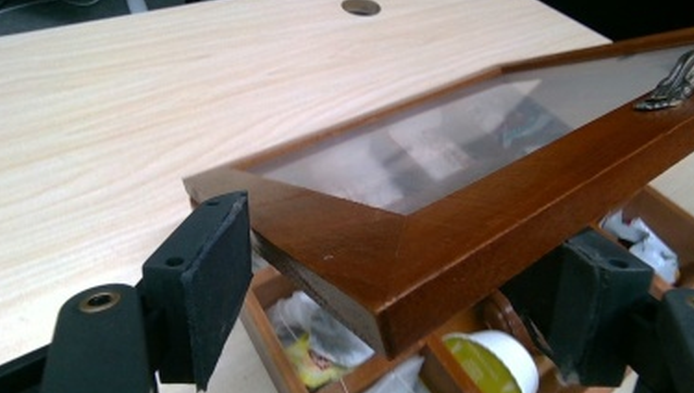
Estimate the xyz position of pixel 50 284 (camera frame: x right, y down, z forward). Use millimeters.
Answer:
(-176, 52, 234)

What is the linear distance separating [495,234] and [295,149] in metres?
0.21

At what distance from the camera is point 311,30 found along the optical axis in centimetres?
45.3

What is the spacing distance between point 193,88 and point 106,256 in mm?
180

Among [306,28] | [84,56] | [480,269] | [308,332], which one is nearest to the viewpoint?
[480,269]

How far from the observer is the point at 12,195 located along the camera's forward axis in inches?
10.70

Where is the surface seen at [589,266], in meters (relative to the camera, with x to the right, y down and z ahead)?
(0.040, 0.011, 0.065)

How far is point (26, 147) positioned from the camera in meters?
0.30

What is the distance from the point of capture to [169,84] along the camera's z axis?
36.6cm

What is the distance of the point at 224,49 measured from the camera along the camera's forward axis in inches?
16.25

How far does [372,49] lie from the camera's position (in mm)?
440

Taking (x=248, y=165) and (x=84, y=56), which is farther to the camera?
(x=84, y=56)

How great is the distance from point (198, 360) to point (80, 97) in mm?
362

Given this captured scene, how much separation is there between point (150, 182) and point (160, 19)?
0.808ft

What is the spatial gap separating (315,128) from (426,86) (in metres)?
0.13

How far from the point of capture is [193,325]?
6.6cm

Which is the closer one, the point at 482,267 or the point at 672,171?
the point at 482,267

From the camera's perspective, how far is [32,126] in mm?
315

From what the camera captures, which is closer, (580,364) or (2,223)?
(580,364)

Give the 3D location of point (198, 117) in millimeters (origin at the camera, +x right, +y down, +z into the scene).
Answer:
(-126, -67, 341)

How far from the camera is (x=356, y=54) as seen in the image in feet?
1.41

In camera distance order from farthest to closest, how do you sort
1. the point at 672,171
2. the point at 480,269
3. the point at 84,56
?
the point at 84,56 > the point at 672,171 > the point at 480,269
